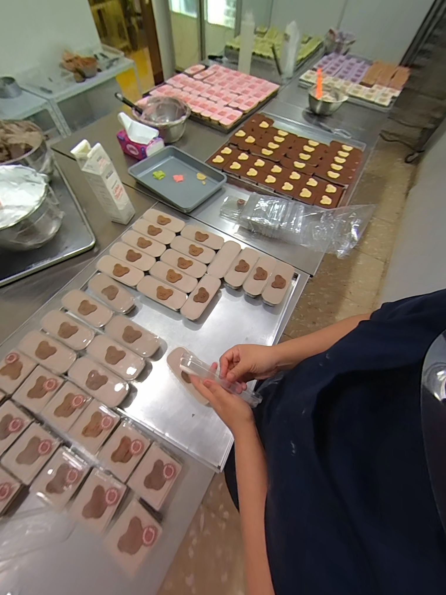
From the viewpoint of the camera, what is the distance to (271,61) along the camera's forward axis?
1.269m

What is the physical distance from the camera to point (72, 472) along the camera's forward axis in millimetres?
444

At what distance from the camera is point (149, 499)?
438 millimetres

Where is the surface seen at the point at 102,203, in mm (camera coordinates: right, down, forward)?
(-413, -323, 724)

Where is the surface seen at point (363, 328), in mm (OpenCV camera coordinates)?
(193, 43, 288)

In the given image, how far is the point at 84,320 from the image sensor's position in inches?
23.32

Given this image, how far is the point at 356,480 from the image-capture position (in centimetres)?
17.7

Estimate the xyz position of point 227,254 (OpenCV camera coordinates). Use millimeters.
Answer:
(14, -143, 708)

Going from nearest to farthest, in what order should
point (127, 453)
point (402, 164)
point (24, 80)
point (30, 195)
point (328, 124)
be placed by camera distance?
1. point (127, 453)
2. point (30, 195)
3. point (328, 124)
4. point (24, 80)
5. point (402, 164)

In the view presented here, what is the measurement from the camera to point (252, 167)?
35.64 inches

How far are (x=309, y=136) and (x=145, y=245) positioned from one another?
3.231 ft

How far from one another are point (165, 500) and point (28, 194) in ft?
2.861

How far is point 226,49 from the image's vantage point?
1.439 metres

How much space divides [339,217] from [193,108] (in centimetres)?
92.5

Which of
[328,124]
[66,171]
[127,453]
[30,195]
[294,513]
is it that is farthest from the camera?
[328,124]

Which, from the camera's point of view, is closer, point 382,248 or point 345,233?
point 345,233

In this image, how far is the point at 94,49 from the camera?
1760 mm

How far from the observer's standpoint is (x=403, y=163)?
2019 millimetres

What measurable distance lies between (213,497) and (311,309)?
45.38 inches

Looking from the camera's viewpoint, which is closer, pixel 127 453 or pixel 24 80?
pixel 127 453

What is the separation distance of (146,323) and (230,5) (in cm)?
258.6

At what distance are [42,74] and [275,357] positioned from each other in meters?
2.435

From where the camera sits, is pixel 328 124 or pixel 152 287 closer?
pixel 152 287
